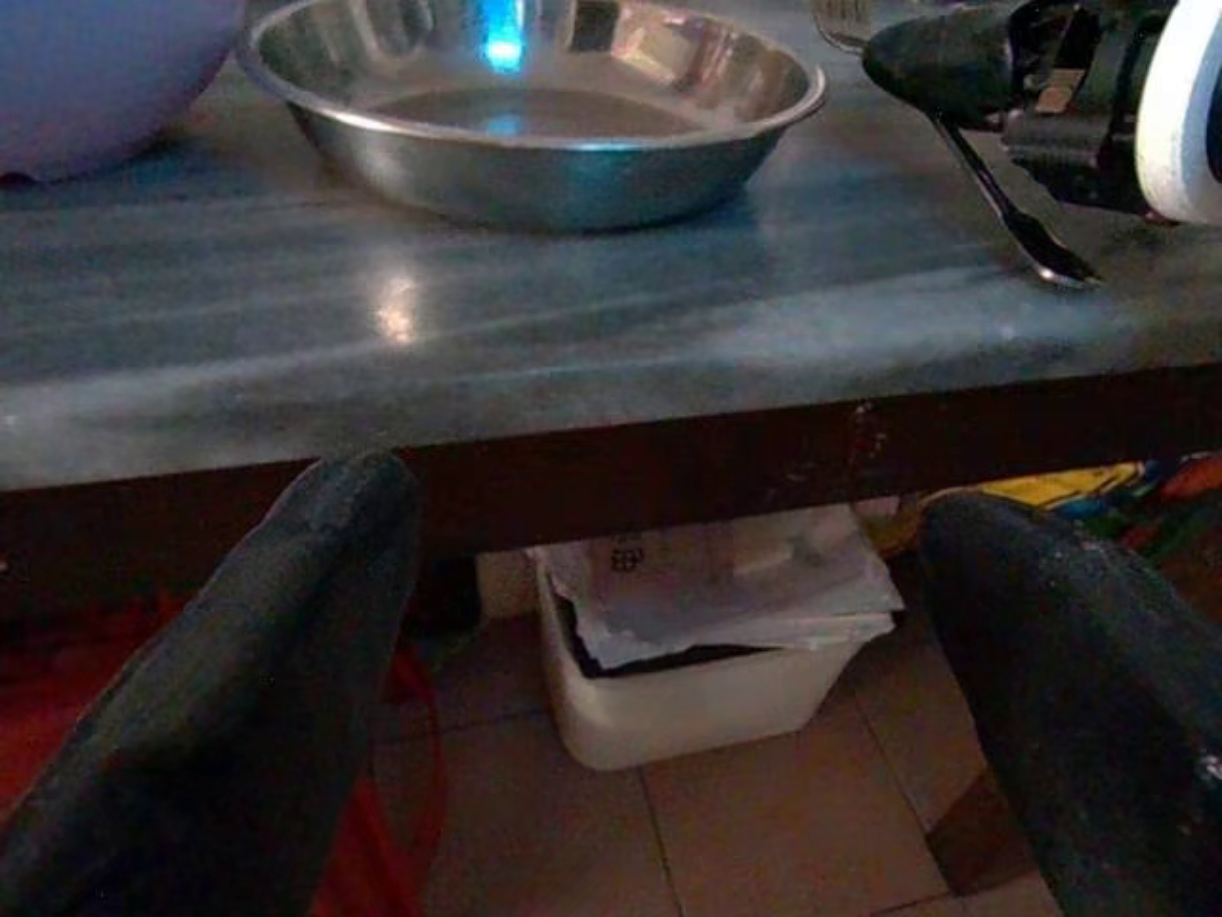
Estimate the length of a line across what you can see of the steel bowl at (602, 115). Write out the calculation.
True span: about 12.7 cm
Edge pixels: (294, 115), (806, 115)
Apparent span = 806 - 294 = 512 px
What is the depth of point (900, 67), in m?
0.24
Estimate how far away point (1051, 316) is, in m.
0.19
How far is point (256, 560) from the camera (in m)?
0.07
